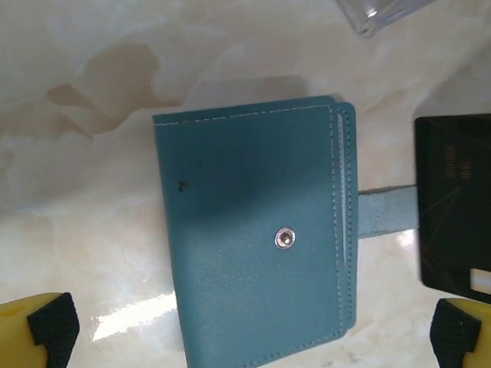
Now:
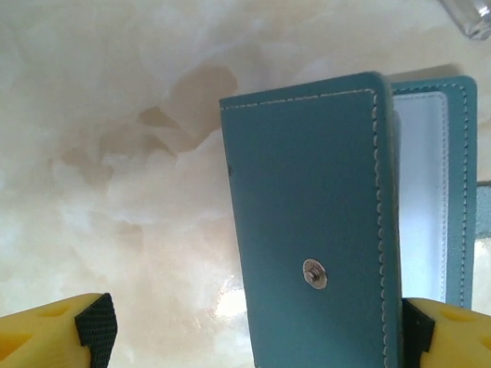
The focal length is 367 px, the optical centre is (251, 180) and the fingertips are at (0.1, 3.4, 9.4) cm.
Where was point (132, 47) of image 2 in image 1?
[37, 15]
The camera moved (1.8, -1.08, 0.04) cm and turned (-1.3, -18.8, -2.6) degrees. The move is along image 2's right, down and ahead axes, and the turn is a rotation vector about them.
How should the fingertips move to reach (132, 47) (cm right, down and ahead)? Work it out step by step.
Same point in image 1: (37, 15)
Lens distortion: small
With the camera's turn undone = (37, 15) rotated by (1.3, 18.8, 2.6) degrees = (182, 19)
Parallax in x = 182 - 132 = 50 px
Pixels from centre = 182 - 251 = -69 px
Depth = (focal length × move right - pixels from centre × move ahead) / parallax = (367 × 1.8 - (-69) × 0.04) / 50 = (660.6 - (-2.76)) / 50 = 663.36 / 50 = 13.3 cm
Right of the camera = (x - centre x) × depth / focal length = (132 - 251) × 13.3 / 367 = -4.3 cm
Down from the camera = (y - centre y) × depth / focal length = (47 - 180) × 13.3 / 367 = -4.8 cm
Offset = (right, down, depth) - fingertips = (-4.3, -4.8, 13.3) - (0.1, 3.4, 9.4) = (-4.4, -8.2, 3.9) cm
Would the fingertips close on that exact spot? no
